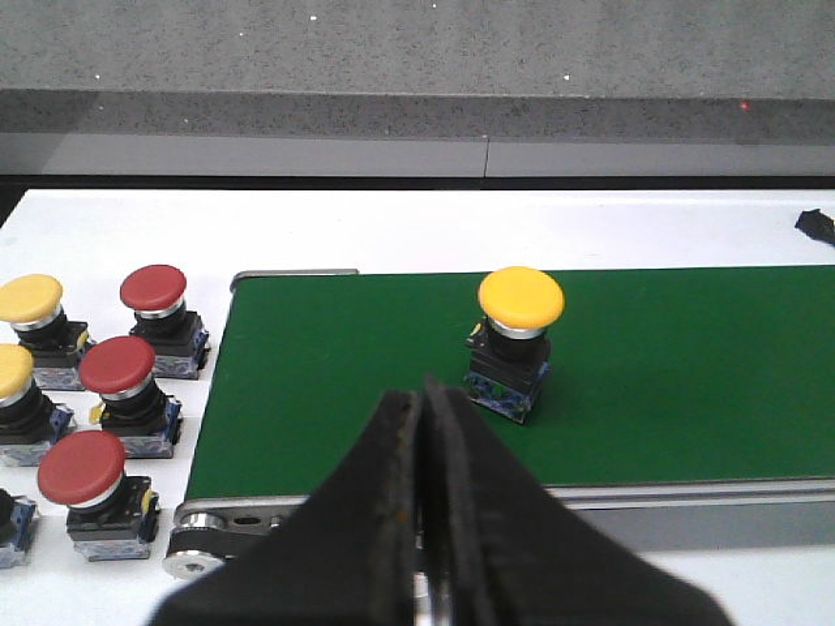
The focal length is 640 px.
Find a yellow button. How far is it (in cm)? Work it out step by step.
Location: (519, 296)
Edges: (479, 297), (564, 297)
Apparent size = 564 − 479 = 85 px
True size ≈ 3.9 cm
Distance = focal length × true size ÷ apparent size = 640 × 3.9 ÷ 85 = 29.4 cm
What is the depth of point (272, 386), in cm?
34.3
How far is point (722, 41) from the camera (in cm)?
60.4
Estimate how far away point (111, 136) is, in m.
0.552
